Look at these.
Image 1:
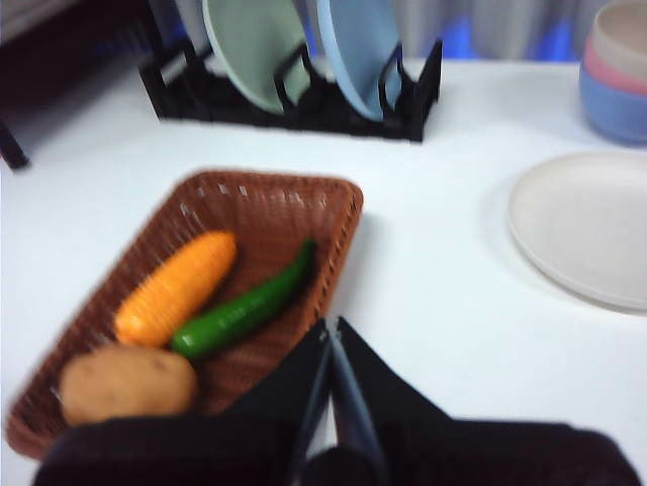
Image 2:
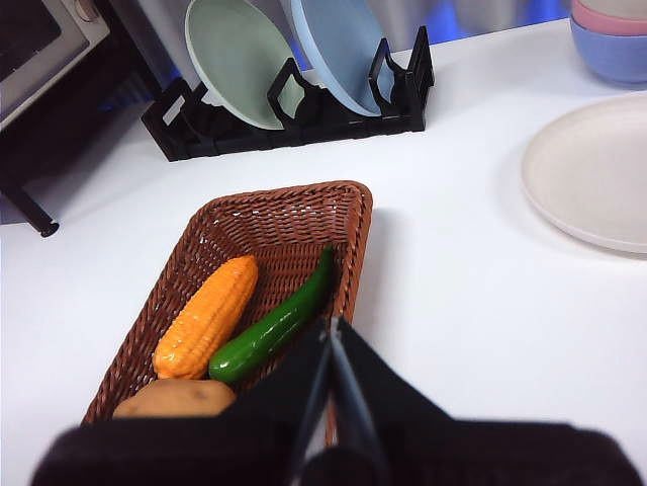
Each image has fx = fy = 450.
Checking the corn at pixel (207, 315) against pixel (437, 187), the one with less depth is the corn at pixel (207, 315).
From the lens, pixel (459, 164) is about 513 mm away.
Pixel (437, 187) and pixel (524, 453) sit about 461 mm from each other.
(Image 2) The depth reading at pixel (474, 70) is 638 mm.
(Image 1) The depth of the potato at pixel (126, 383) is 303 mm.
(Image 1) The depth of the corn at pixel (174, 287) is 373 mm.
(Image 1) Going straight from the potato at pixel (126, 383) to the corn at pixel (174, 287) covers 90 mm.
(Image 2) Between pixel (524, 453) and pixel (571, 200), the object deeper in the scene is pixel (571, 200).
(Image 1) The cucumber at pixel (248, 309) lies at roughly 371 mm from the camera.
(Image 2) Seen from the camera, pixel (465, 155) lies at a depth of 521 mm.
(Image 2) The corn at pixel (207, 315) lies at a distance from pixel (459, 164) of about 317 mm.
